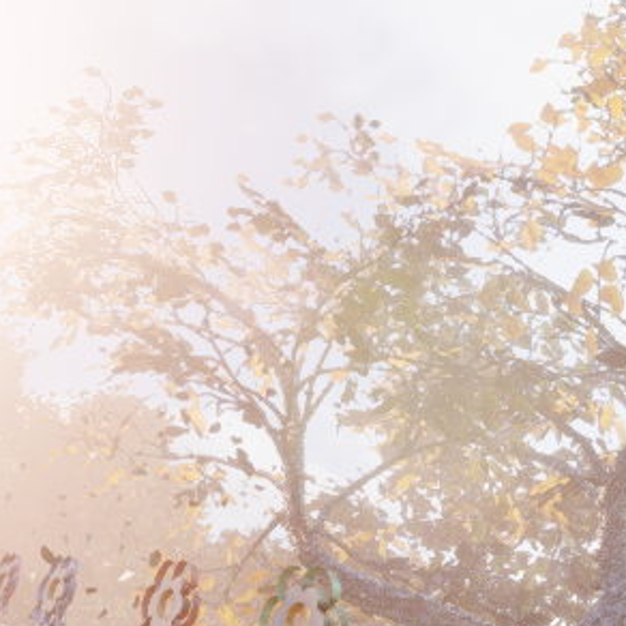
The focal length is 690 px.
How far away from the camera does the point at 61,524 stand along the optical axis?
180 feet

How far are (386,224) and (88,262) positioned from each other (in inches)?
506

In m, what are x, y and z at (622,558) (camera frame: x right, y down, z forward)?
(8.65, 6.96, 23.10)

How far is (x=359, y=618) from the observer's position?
1221 inches

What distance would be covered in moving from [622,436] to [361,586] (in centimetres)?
1573

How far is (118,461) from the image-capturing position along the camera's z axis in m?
63.5

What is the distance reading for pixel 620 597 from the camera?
22.3 metres

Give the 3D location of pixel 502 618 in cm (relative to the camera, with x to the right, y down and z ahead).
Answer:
(671, 1135, 2937)

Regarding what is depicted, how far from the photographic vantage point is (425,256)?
84.5 ft

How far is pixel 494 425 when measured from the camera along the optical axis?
62.2 ft

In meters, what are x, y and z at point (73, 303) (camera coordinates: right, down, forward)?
(-10.78, -0.49, 29.24)

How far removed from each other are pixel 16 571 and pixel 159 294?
904 centimetres

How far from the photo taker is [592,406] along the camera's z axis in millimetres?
32306

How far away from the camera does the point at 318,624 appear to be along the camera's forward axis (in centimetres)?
735

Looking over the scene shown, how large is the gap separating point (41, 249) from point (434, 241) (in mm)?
19049

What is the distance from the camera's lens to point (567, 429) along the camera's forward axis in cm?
2436

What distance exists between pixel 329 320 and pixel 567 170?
11462 millimetres
